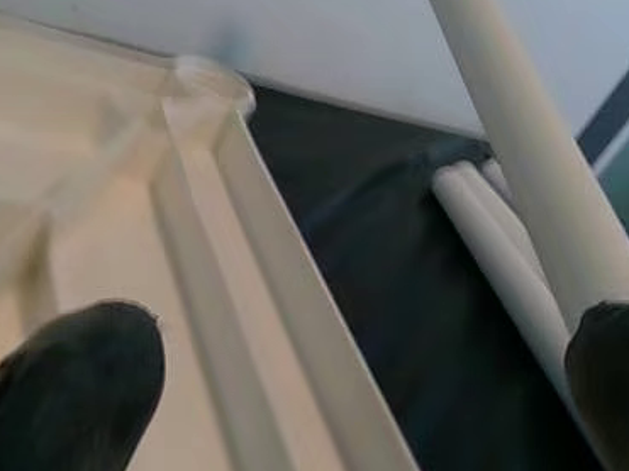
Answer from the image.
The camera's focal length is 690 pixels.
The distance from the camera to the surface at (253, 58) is fifty-nine centimetres.
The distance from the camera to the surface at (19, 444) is six centimetres.
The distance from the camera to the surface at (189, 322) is twenty-nine centimetres.
